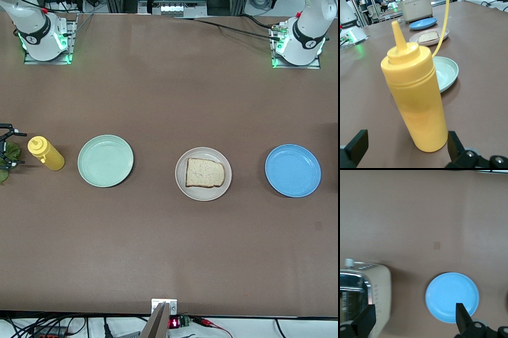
The 3D distance between the bottle at (x=414, y=101) and the spot at pixel (x=427, y=62) comes to 47 millimetres.
Between the bottle at (x=414, y=101) and the spot at pixel (x=341, y=100), the more distant from the lens is the spot at pixel (x=341, y=100).
Between the spot at pixel (x=467, y=55) and the spot at pixel (x=344, y=12), the greater distance from the camera belongs to the spot at pixel (x=344, y=12).
The actual distance between the spot at pixel (x=370, y=137) and the spot at pixel (x=344, y=12) is close to 979 millimetres.
The distance separating the spot at pixel (x=363, y=146) and the spot at pixel (x=341, y=100) is roughly 350 millimetres.
